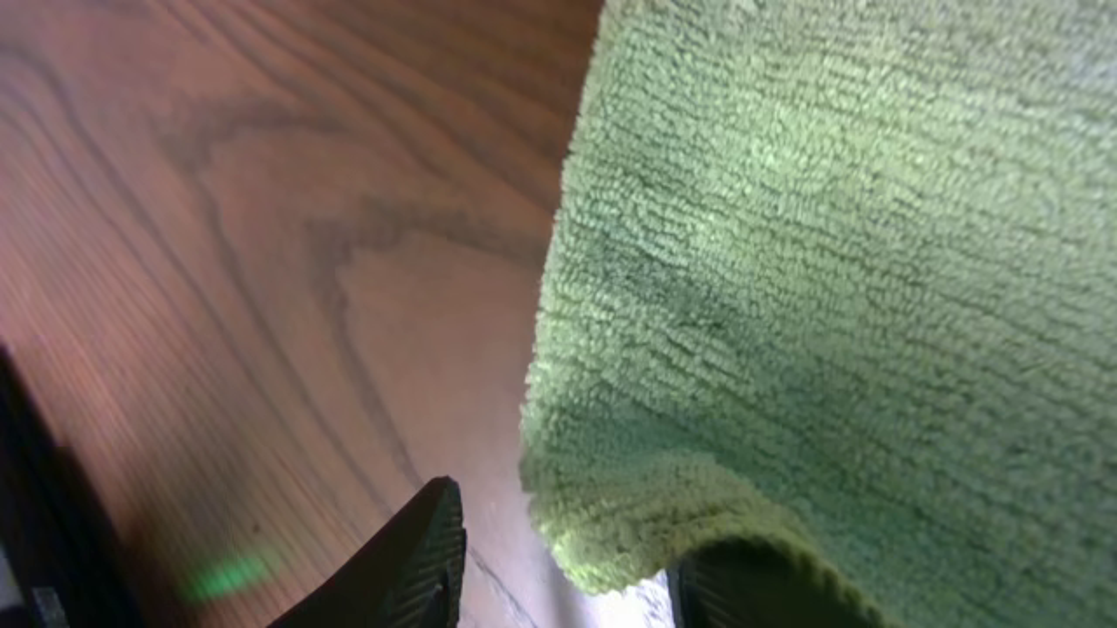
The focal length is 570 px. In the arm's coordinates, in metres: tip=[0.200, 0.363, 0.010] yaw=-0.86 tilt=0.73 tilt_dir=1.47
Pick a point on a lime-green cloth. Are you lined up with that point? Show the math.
Lime-green cloth: at (824, 375)
Going straight down, the gripper lands at: (611, 491)
Gap right in the picture ~ 0.041 m
Gap up in the picture ~ 0.024 m
Picture right, in the arm's axes = (cos(yaw), sin(yaw)) = (cos(-0.86), sin(-0.86)) = (0.652, -0.758)
Picture up, in the arm's axes = (-sin(yaw), cos(yaw)) = (0.758, 0.652)
Move = gap right * picture right + gap up * picture up = 0.041 * (0.652, -0.758) + 0.024 * (0.758, 0.652) = (0.045, -0.015) m
Goal = tip + move = (0.200, 0.363) + (0.045, -0.015) = (0.245, 0.348) m
Length of the move = sqrt(0.045**2 + (-0.015)**2) = 0.047 m
Lined up (within 0.02 m)? 0.047 >= 0.02, so no
